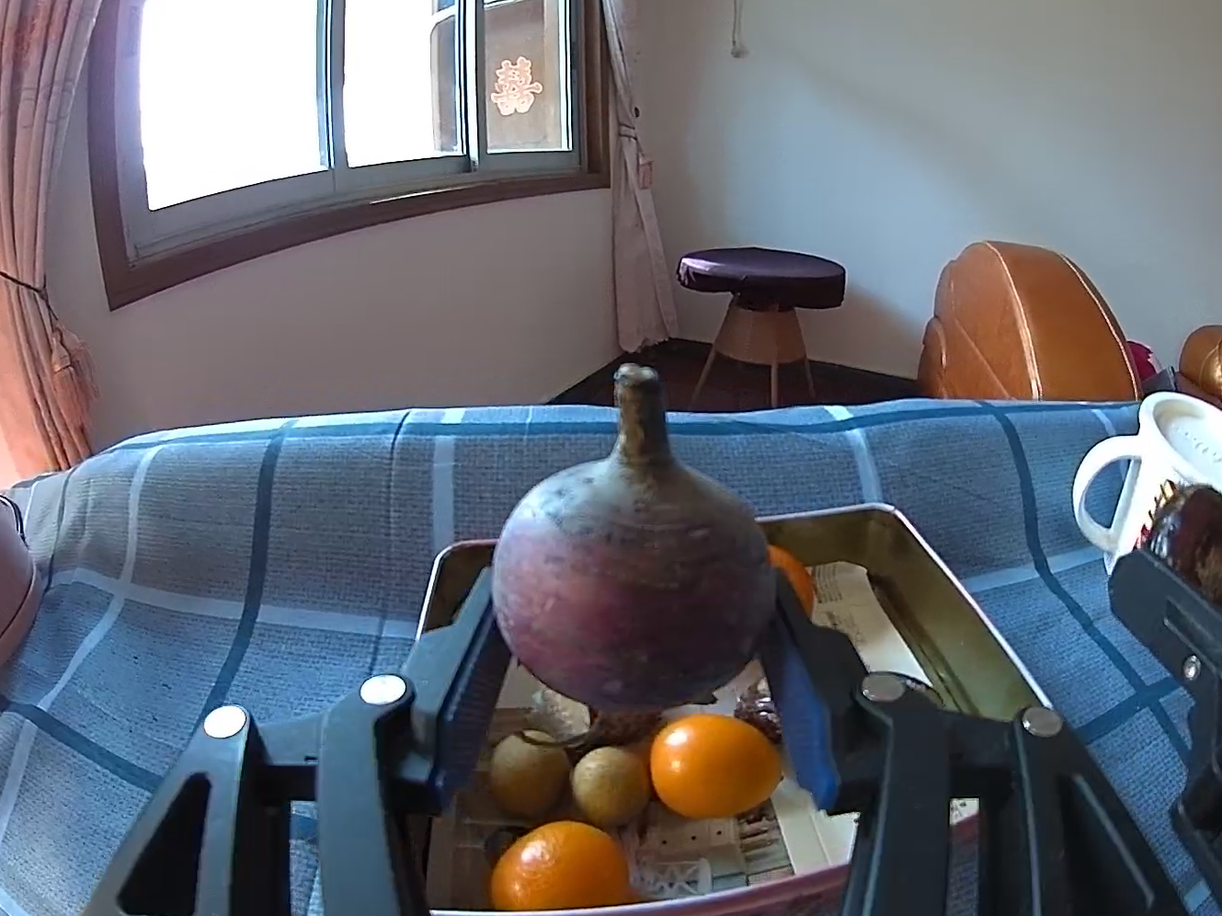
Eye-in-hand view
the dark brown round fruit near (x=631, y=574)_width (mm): 46
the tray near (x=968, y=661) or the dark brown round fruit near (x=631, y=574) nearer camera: dark brown round fruit
